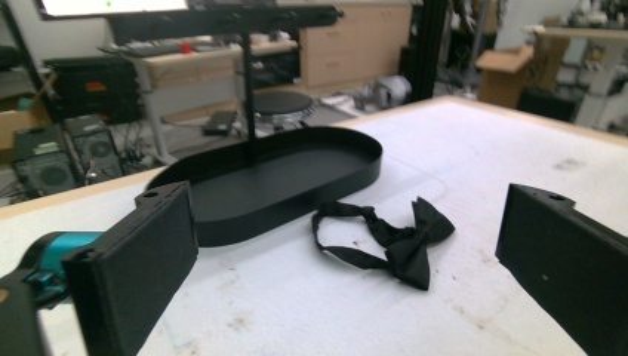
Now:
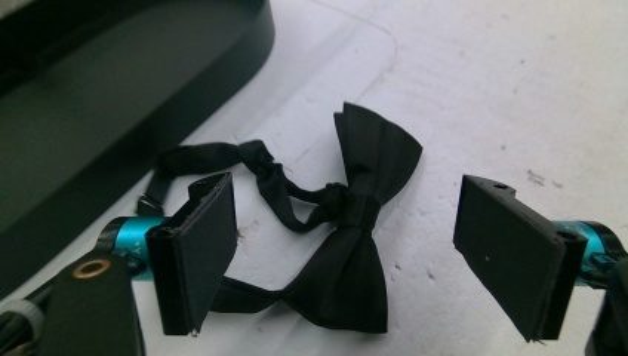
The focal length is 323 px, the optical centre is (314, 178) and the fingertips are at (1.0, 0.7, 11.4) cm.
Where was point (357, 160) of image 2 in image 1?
[422, 218]
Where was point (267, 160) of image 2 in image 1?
[374, 216]
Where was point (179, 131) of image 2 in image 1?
[328, 198]
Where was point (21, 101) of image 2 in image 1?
[244, 174]
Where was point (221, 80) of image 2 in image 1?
[353, 182]
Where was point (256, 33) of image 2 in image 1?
[374, 167]
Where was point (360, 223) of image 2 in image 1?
[421, 239]
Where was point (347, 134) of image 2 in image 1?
[418, 209]
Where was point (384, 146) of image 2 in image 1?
[435, 218]
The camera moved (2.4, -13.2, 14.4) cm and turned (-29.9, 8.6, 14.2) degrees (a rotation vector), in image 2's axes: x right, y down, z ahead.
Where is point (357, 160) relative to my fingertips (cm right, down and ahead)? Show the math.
Match in image 1: (422, 218)
Lens distortion: small
Without the rotation = (422, 218) rotated by (29.9, -8.6, -14.2) degrees = (362, 21)
Disparity in y = 21 - 160 = -139 px
Pixels from centre = 21 - 178 = -157 px
Depth = (focal length · move down - pixels from centre · move ahead) / disparity = (323 · (-13.2) - (-157) · 14.4) / (-139) = (-4263.6 - (-2260.8)) / (-139) = -2002.8 / (-139) = 14.4 cm
Right of the camera = (x - centre x) · depth / focal length = (357 - 314) · 14.4 / 323 = 1.9 cm
Down from the camera = (y - centre y) · depth / focal length = (160 - 178) · 14.4 / 323 = -0.8 cm
Offset = (right, down, depth) - fingertips = (1.9, -0.8, 14.4) - (1.0, 0.7, 11.4) = (0.9, -1.5, 3.0) cm
Is that point where the fingertips would close? no
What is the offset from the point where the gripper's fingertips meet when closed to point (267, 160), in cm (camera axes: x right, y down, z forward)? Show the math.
Match in image 1: (374, 216)
Lens distortion: small
Without the rotation = (374, 216) rotated by (29.9, -8.6, -14.2) degrees = (313, 31)
Disparity in y = 31 - 160 = -129 px
Pixels from centre = 31 - 178 = -147 px
Depth = (focal length · move down - pixels from centre · move ahead) / disparity = (323 · (-13.2) - (-147) · 14.4) / (-129) = (-4263.6 - (-2116.8)) / (-129) = -2146.8 / (-129) = 16.6 cm
Right of the camera = (x - centre x) · depth / focal length = (267 - 314) · 16.6 / 323 = -2.4 cm
Down from the camera = (y - centre y) · depth / focal length = (160 - 178) · 16.6 / 323 = -0.9 cm
Offset = (right, down, depth) - fingertips = (-2.4, -0.9, 16.6) - (1.0, 0.7, 11.4) = (-3.4, -1.6, 5.2) cm
Is that point where the fingertips would close? no
